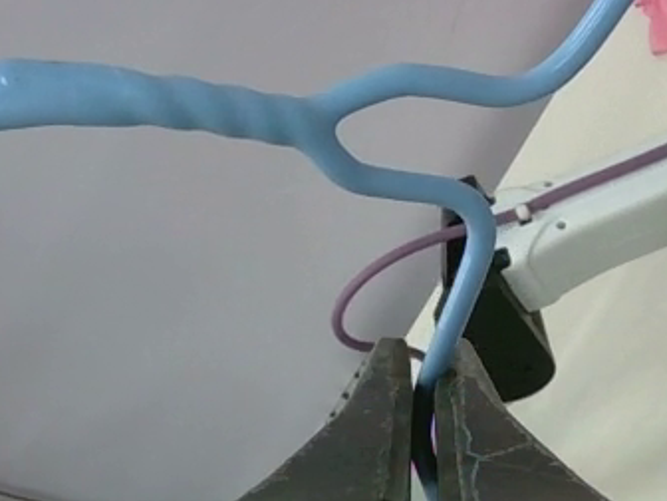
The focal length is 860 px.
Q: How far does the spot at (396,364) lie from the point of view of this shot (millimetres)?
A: about 125 mm
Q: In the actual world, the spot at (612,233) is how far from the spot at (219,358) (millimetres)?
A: about 630 mm
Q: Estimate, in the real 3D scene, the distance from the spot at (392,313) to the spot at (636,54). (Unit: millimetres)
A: about 428 mm
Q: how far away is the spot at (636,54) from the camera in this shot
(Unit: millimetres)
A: about 939 mm
